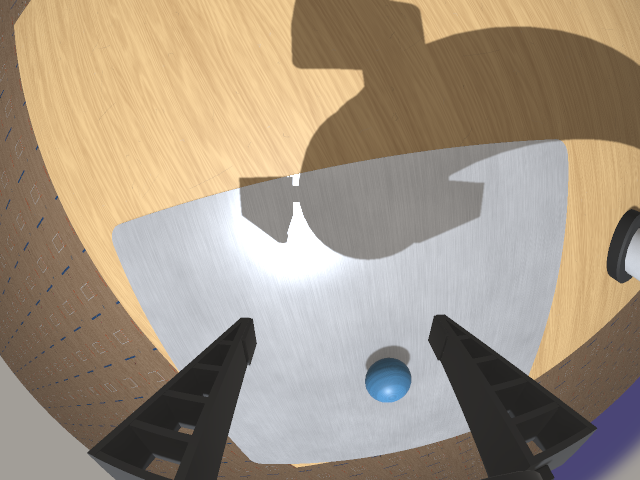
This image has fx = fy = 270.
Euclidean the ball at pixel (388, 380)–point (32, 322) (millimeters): 2493
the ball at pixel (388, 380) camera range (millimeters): 190
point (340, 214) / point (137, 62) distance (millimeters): 188
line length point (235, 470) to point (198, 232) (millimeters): 2539
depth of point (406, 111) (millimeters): 155
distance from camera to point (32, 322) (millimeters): 1178
